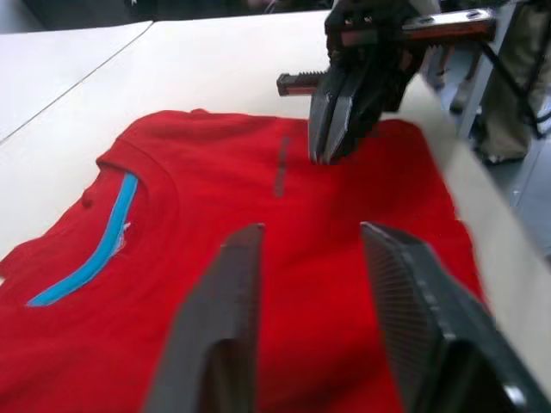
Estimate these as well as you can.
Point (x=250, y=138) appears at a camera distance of 0.256 metres.
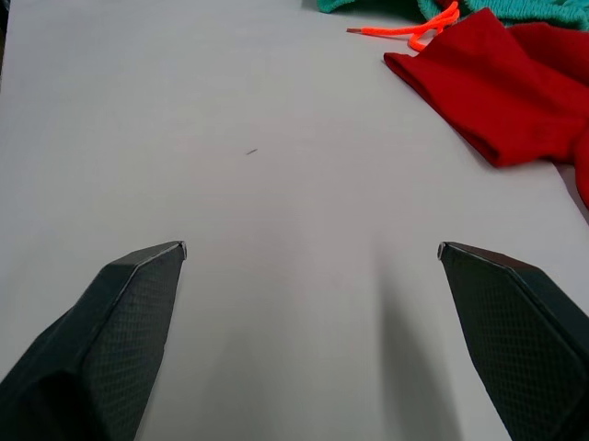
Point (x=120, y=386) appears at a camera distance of 0.063 metres.
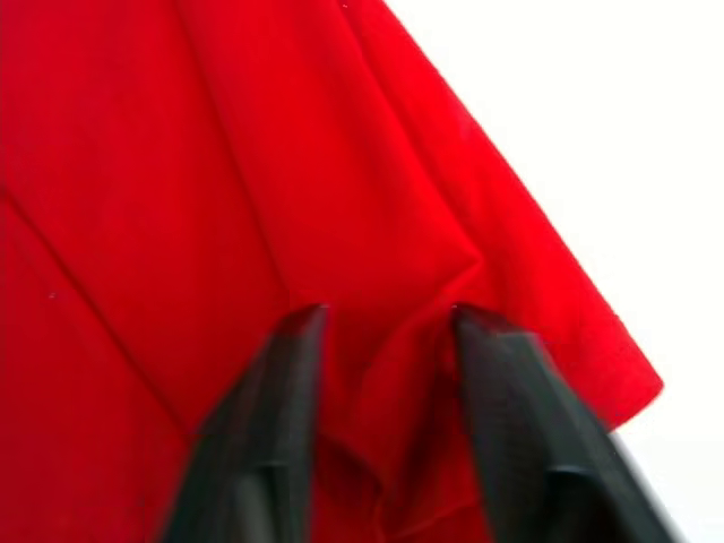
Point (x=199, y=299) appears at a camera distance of 0.111 metres.
